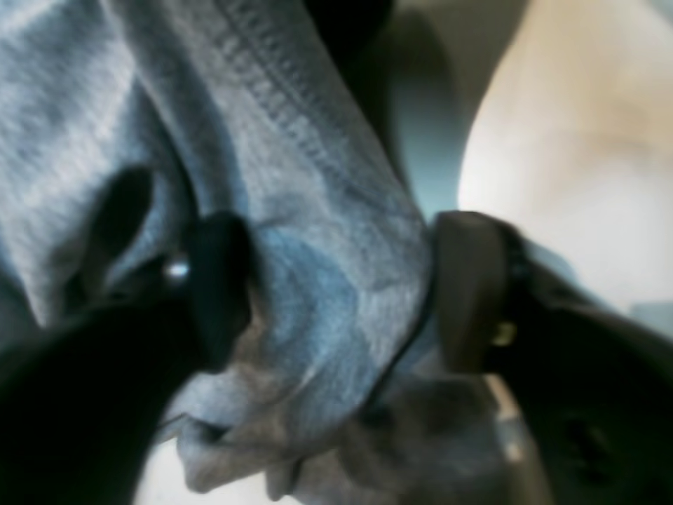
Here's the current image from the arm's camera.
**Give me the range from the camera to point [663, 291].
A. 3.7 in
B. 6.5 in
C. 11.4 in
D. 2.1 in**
A. 3.7 in

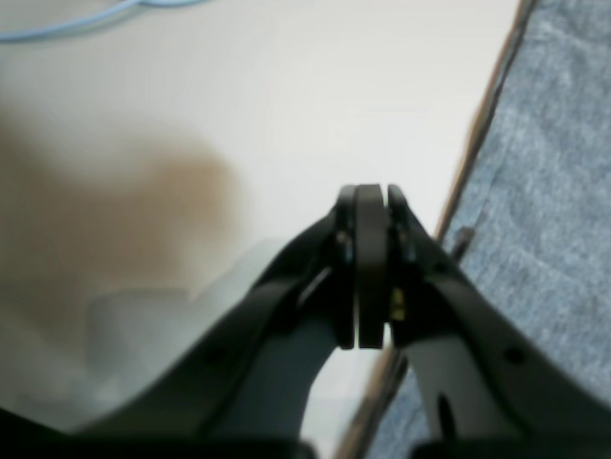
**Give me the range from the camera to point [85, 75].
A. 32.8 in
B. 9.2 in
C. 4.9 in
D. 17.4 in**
B. 9.2 in

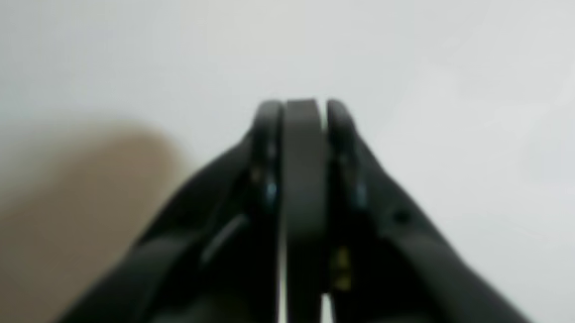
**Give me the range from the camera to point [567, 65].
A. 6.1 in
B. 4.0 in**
A. 6.1 in

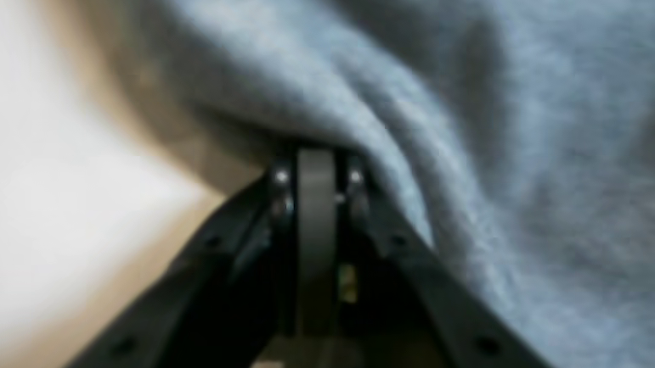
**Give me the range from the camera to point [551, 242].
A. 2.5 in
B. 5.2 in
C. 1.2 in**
B. 5.2 in

